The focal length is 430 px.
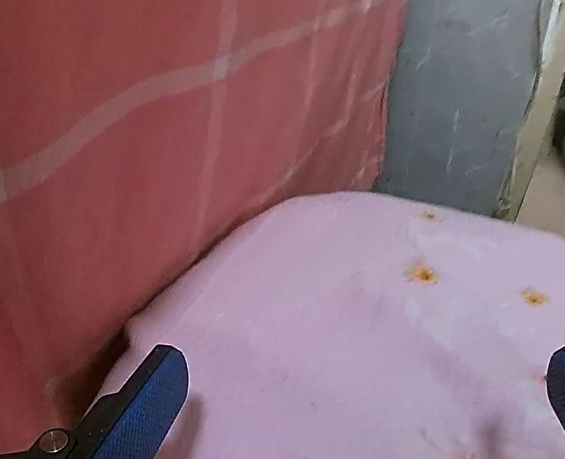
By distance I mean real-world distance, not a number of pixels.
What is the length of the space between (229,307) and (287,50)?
0.13 metres

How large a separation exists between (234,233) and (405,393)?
0.13m

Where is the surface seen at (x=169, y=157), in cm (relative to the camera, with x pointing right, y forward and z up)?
(-4.3, 15.7, 2.6)

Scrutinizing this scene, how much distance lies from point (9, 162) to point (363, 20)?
0.30 metres

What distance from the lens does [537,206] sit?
109.4cm

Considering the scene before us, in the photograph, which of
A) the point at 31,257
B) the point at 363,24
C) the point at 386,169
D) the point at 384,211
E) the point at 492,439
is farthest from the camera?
the point at 386,169

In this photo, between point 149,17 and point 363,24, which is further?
point 363,24

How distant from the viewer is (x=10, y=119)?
0.270ft

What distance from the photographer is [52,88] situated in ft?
0.30

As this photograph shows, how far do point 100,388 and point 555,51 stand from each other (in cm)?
62.4

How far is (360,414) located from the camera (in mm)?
139

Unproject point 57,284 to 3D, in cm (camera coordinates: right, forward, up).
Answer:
(-7.4, 12.4, -1.7)

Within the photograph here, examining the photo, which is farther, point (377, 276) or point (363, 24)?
point (363, 24)

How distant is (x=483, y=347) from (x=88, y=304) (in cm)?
15.7

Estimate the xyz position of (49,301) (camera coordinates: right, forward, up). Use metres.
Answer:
(-0.076, 0.123, -0.023)

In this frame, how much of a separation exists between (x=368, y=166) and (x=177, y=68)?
398mm

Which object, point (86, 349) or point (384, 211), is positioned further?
point (384, 211)

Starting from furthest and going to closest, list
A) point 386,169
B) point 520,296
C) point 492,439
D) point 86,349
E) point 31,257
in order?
1. point 386,169
2. point 520,296
3. point 86,349
4. point 492,439
5. point 31,257

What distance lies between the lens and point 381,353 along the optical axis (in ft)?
0.52

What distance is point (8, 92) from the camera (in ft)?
0.26

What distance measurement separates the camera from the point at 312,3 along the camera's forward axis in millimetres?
213

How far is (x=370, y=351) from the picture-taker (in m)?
0.16

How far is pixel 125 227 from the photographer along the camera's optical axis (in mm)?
149
